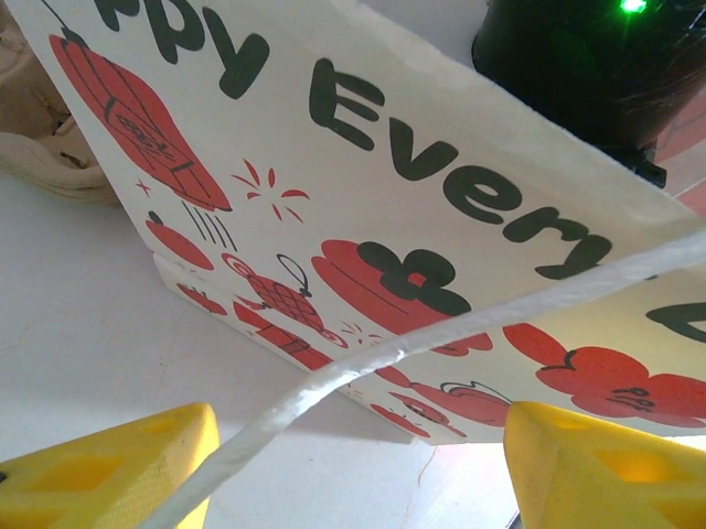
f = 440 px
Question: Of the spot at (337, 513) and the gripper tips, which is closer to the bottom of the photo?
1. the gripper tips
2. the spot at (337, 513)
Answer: 2. the spot at (337, 513)

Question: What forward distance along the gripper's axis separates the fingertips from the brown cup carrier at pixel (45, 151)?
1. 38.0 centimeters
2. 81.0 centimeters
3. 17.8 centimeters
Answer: 3. 17.8 centimeters

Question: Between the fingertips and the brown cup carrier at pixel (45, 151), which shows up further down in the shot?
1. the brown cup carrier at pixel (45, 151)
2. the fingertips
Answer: 2. the fingertips

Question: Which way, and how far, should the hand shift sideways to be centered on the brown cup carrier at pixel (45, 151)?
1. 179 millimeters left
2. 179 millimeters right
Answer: 1. 179 millimeters left

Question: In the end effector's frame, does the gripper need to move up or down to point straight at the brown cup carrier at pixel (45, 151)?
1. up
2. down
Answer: 1. up

